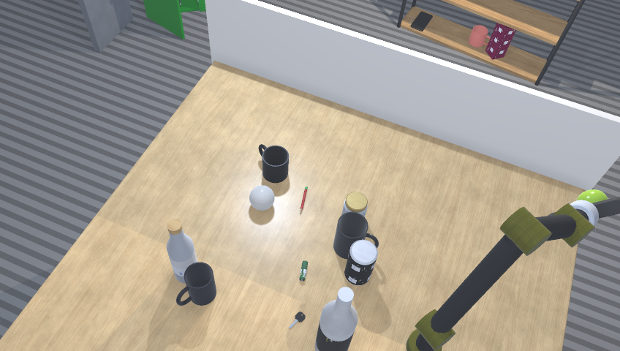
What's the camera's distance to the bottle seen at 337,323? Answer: 3.6 feet.
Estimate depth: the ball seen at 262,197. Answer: 4.7 feet.
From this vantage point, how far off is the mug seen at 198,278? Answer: 4.4 feet.
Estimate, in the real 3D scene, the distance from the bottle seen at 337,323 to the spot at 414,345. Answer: 0.9 feet.
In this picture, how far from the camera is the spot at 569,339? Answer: 6.8 feet.
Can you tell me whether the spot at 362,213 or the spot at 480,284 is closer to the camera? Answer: The spot at 480,284.
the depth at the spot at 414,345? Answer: 4.2 feet.
